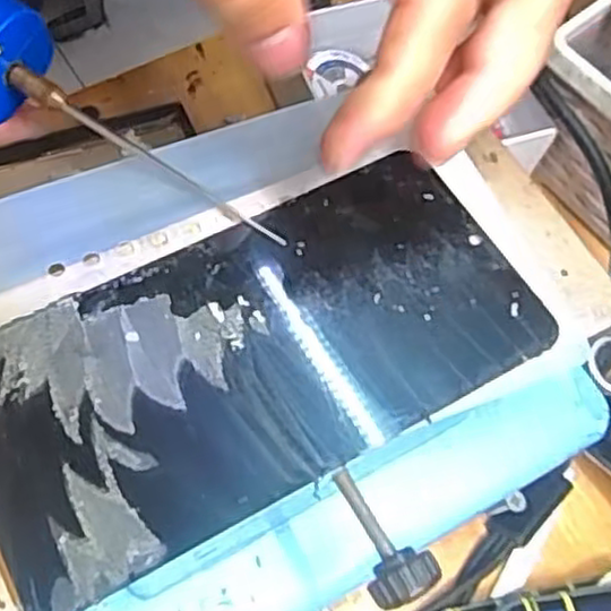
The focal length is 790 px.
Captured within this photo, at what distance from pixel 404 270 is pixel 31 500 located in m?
0.12

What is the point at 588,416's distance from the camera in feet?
0.91

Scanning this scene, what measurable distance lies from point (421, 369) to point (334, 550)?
2.66 inches

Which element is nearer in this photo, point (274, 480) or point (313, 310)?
point (274, 480)

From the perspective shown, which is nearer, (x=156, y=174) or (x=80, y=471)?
(x=80, y=471)

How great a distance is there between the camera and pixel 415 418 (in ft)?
0.68

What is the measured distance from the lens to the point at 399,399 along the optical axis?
0.21 meters

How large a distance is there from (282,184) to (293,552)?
0.359 feet

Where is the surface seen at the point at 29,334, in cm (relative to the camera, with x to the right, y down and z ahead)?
(-7.2, 0.8, 19.8)

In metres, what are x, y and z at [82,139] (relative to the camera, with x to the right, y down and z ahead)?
(-0.112, -0.083, 0.381)

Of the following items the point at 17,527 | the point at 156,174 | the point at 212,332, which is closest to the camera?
the point at 17,527

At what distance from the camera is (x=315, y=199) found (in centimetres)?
23.2

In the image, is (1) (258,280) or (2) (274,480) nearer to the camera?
(2) (274,480)

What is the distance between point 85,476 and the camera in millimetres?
185

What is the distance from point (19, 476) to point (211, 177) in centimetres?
10.3

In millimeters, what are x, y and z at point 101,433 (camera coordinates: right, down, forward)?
(-50, 32, 190)

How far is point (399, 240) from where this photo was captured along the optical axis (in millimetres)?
230

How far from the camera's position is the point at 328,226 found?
0.23 metres

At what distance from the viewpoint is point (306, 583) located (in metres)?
0.24

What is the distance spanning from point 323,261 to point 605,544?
0.650 ft

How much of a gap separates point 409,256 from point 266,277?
0.136ft

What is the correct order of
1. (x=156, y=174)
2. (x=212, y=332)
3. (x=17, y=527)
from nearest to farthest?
(x=17, y=527) < (x=212, y=332) < (x=156, y=174)

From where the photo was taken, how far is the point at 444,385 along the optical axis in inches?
8.39
